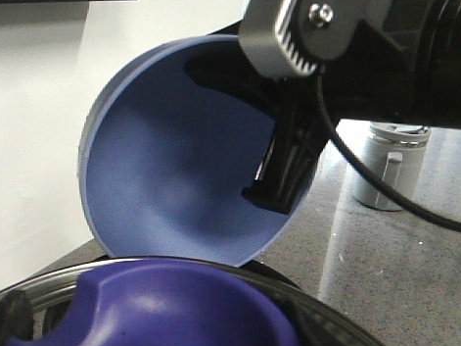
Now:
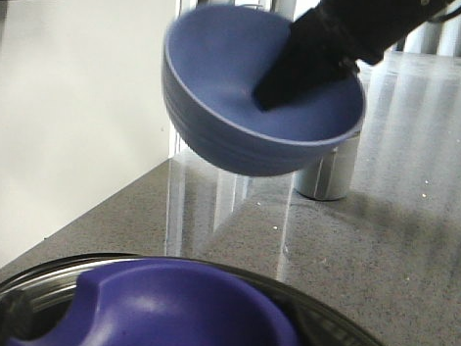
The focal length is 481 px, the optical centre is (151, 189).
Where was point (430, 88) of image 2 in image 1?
out of view
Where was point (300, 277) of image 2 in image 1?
[361, 286]
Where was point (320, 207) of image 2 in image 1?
[381, 217]
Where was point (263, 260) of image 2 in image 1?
[322, 265]
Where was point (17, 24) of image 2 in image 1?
[96, 24]
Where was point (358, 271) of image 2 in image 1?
[421, 283]
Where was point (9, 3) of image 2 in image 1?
[89, 4]
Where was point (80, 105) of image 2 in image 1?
hidden
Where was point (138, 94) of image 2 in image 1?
hidden
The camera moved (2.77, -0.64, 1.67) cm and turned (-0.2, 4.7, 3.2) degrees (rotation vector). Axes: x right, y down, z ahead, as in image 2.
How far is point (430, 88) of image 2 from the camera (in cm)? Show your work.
Same point in image 1: out of view, so can't triangulate
Depth by eye ~ 148.1 cm
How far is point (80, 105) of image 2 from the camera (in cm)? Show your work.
Same point in image 1: hidden, so can't triangulate
Depth by eye ~ 62.8 cm
